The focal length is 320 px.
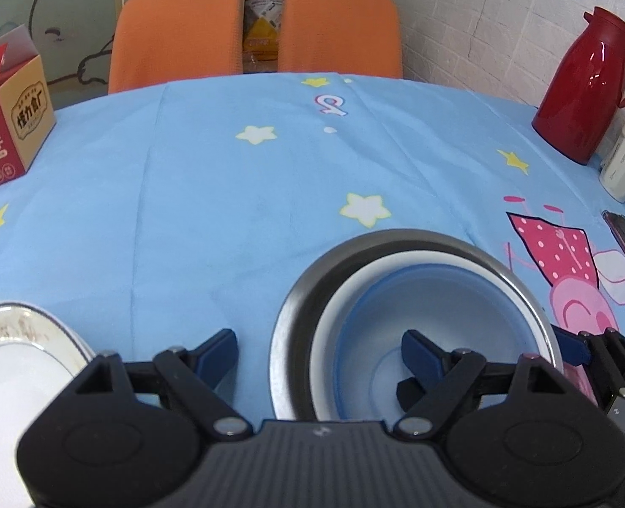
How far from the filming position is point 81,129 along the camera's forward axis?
10.83 inches

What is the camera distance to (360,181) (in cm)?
25.1

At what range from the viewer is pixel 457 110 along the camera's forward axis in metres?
0.39

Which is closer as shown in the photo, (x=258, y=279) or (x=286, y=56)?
(x=258, y=279)

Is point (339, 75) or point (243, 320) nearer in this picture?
point (243, 320)

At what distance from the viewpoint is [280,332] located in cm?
11.3

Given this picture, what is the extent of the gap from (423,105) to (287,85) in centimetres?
18.4

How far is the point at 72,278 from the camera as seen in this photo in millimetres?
164

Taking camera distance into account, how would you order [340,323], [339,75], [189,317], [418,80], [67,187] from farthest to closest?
[418,80], [339,75], [67,187], [189,317], [340,323]

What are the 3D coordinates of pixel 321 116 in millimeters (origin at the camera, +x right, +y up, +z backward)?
(8, 148, -316)

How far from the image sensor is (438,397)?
69mm

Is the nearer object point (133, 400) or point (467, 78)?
point (133, 400)

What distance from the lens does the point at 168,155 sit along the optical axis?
9.87 inches

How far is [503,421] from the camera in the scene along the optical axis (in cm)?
5.4

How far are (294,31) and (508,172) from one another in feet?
2.21

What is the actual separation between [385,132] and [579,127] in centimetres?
37.1

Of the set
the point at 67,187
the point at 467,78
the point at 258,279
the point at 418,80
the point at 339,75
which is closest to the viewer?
the point at 258,279

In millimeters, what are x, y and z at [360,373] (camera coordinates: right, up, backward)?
(22, -56, -139)

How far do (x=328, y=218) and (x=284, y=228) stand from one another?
33 mm

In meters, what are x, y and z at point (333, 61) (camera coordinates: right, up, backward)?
(0.053, 0.530, -0.750)

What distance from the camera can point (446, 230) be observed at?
0.23 m

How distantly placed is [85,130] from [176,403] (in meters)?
0.36

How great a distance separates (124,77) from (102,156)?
1.912 ft
